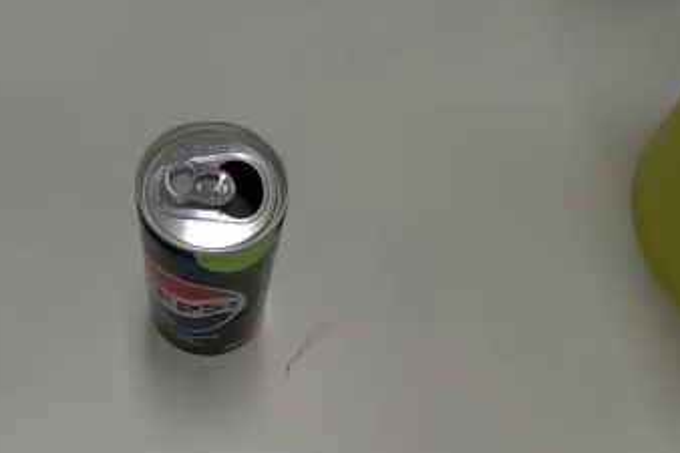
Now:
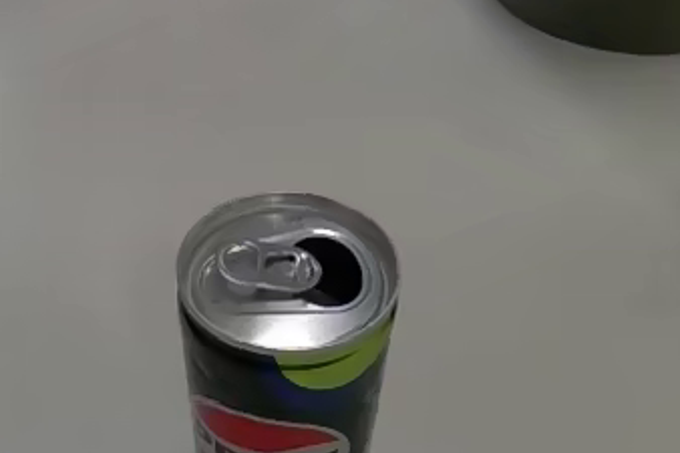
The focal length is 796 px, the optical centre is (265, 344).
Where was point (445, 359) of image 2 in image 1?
[351, 219]
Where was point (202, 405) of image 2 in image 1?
[148, 263]
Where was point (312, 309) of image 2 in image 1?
[225, 218]
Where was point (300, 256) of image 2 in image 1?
[222, 177]
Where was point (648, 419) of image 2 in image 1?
[490, 289]
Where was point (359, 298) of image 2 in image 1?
[258, 213]
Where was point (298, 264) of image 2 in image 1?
[220, 184]
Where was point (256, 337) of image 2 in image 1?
[185, 235]
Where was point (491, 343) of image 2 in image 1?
[391, 210]
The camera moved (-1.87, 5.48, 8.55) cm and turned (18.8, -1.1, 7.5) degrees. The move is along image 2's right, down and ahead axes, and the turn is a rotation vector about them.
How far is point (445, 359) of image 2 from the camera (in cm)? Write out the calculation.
Same point in image 1: (351, 219)
Lens distortion: small
Corrected for the turn = (351, 219) rotated by (-18.8, 1.1, -7.5) degrees = (367, 471)
Disparity in y = 471 - 359 = 112 px
Pixels from centre = 471 - 344 = 127 px
Depth = (focal length * move down - pixels from centre * move ahead) / disparity = (796 * 5.48 - 127 * 8.55) / 112 = (4362.08 - 1085.85) / 112 = 3276.23 / 112 = 29.3 cm
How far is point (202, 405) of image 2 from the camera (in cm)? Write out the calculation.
Same point in image 1: (148, 263)
Lens distortion: small
Corrected for the turn = (148, 263) rotated by (-18.8, 1.1, -7.5) degrees = (169, 542)
Disparity in y = 542 - 405 = 137 px
Pixels from centre = 542 - 344 = 198 px
Depth = (focal length * move down - pixels from centre * move ahead) / disparity = (796 * 5.48 - 198 * 8.55) / 137 = (4362.08 - 1692.9) / 137 = 2669.18 / 137 = 19.5 cm
